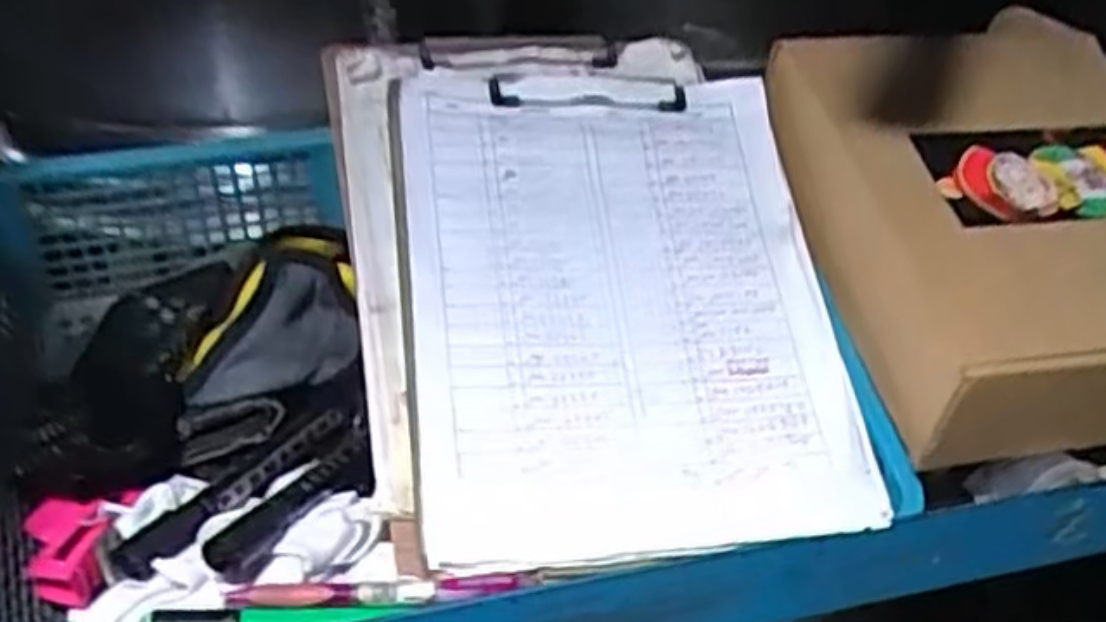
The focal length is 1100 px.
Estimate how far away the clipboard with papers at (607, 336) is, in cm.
57.2
